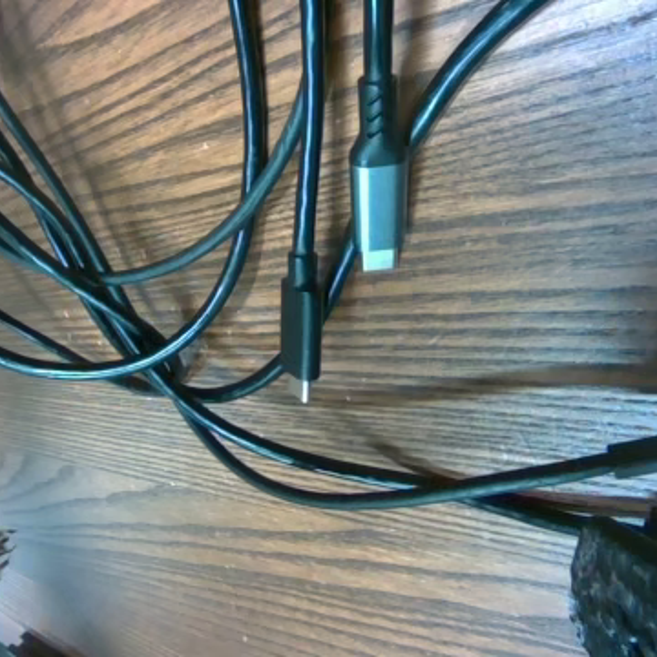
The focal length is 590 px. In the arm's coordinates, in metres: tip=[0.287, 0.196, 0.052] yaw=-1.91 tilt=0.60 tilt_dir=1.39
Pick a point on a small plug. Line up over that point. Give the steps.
Small plug: at (378, 156)
Spot straight below the gripper: (441, 364)
Gap right in the picture ≈ -0.013 m
Gap up in the picture ≈ 0.049 m
Picture right, in the arm's axes = (cos(yaw), sin(yaw)) = (cos(-1.91), sin(-1.91)) = (-0.333, -0.943)
Picture up, in the arm's axes = (-sin(yaw), cos(yaw)) = (0.943, -0.333)
Move = gap right × picture right + gap up × picture up = -0.013 × (-0.333, -0.943) + 0.049 × (0.943, -0.333) = (0.051, -0.004) m
Target = tip + move = (0.287, 0.196) + (0.051, -0.004) = (0.338, 0.192) m
Distance to move = √(0.051² + (-0.004)²) = 0.051 m
Lined up already (within 0.02 m)? 0.051 ≥ 0.02, so no
